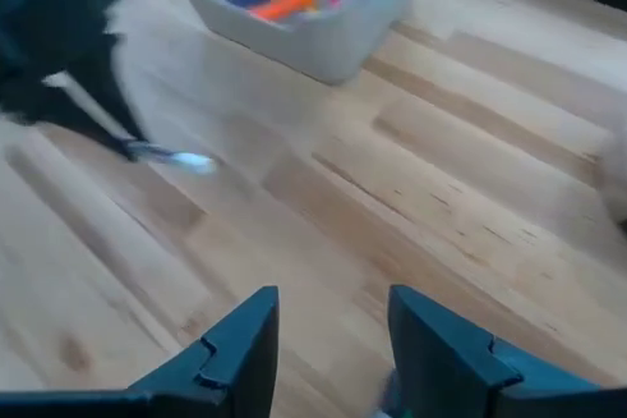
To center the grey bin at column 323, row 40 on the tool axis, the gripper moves 0.6 centimeters to the right and 7.8 centimeters up.
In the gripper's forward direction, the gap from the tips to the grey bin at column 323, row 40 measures 22.0 centimeters.
